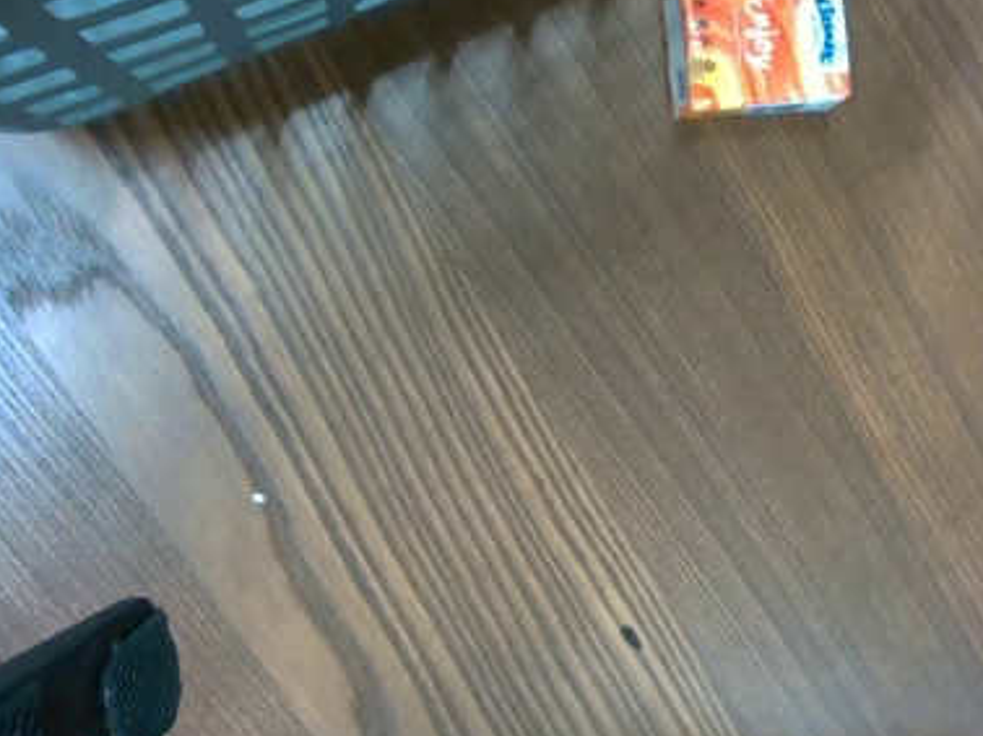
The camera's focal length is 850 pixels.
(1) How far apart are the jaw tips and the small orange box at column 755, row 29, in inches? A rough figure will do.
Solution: 12 inches
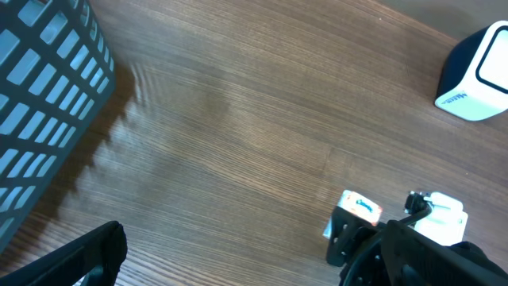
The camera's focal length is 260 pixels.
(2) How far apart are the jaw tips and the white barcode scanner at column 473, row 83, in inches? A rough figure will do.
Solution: 17 inches
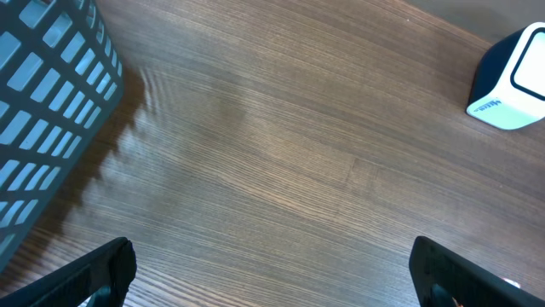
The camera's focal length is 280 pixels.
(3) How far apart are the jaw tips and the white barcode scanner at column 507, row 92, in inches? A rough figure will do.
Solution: 17 inches
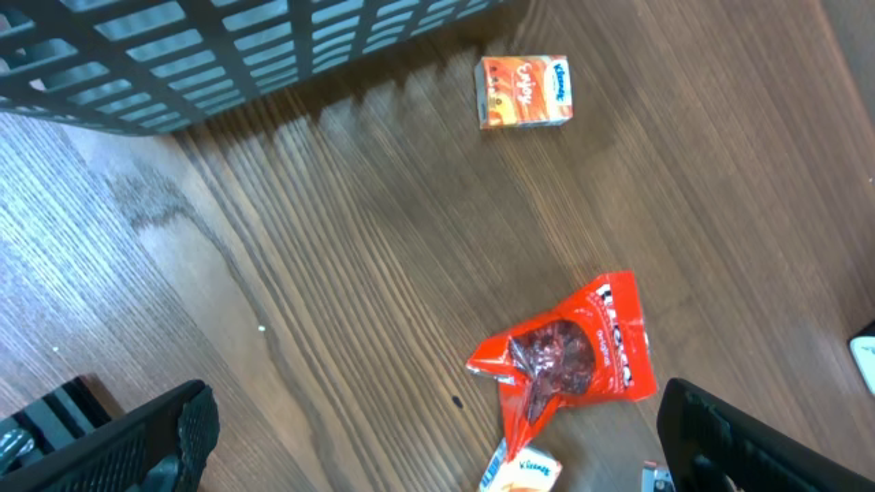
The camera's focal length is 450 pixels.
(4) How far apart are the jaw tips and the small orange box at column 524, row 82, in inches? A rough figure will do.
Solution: 12 inches
